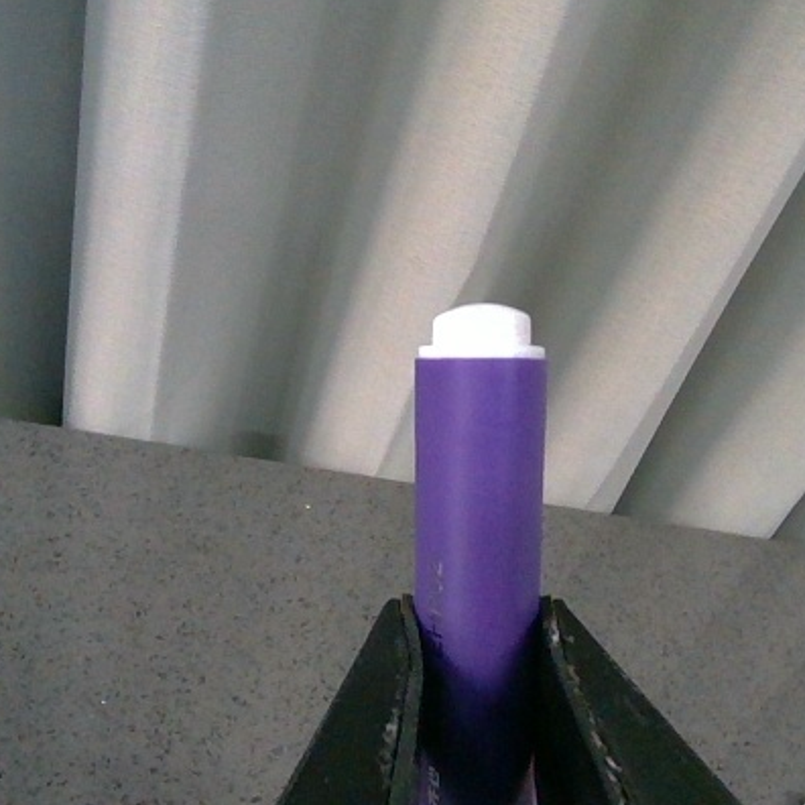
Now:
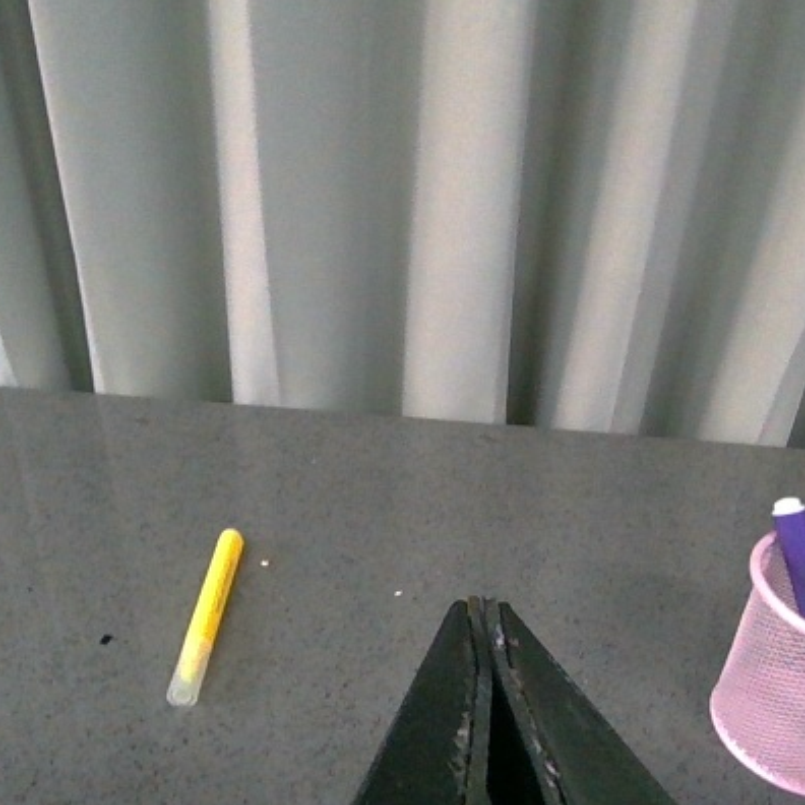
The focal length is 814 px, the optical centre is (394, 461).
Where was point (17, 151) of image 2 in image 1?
out of view
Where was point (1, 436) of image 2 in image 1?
out of view
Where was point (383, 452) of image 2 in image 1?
out of view
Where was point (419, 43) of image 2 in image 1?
out of view
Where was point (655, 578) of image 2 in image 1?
[85, 760]
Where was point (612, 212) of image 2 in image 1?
[123, 64]
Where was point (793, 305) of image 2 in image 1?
[428, 282]
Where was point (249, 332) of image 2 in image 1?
out of view
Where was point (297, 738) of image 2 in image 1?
out of view
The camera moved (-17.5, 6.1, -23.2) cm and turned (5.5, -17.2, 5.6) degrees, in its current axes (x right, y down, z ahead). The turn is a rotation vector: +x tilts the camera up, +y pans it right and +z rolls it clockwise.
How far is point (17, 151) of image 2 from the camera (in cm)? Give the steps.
In image 1: out of view, so can't triangulate
Depth by eye ≈ 60.7 cm
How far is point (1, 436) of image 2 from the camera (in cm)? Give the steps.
In image 1: out of view, so can't triangulate
Depth by eye ≈ 62.9 cm
